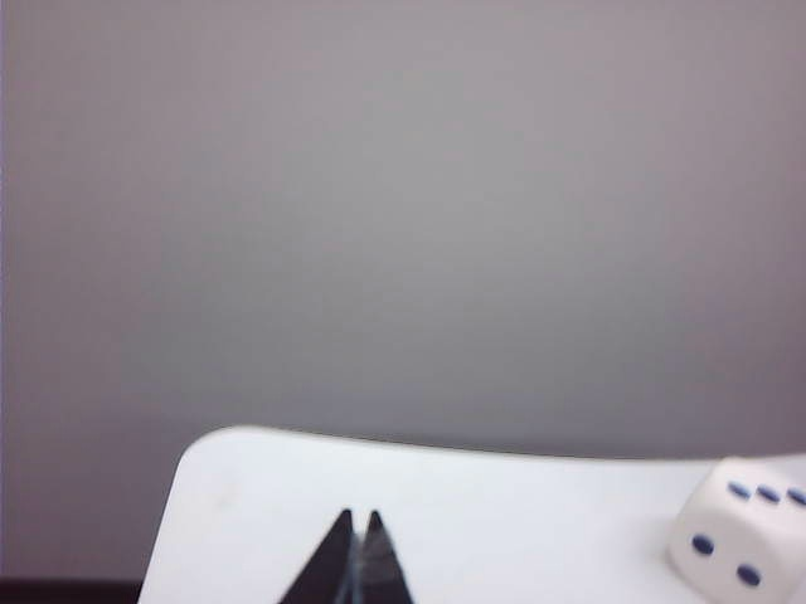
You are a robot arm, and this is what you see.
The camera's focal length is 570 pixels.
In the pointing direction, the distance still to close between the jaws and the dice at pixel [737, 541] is 8.0 inches.
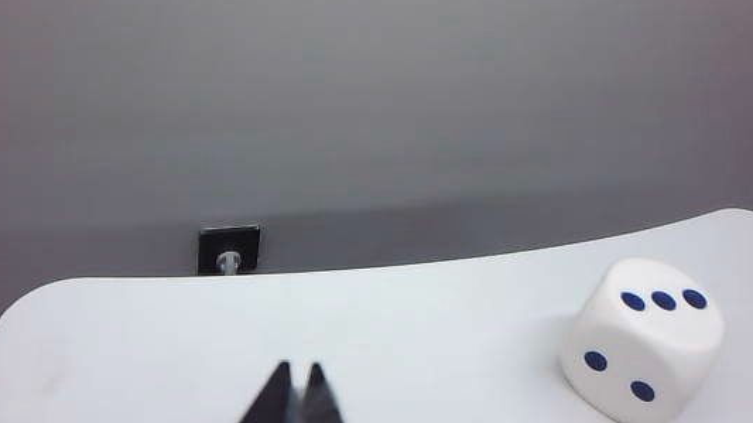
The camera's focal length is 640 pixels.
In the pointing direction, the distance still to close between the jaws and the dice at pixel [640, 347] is 8.8 inches.
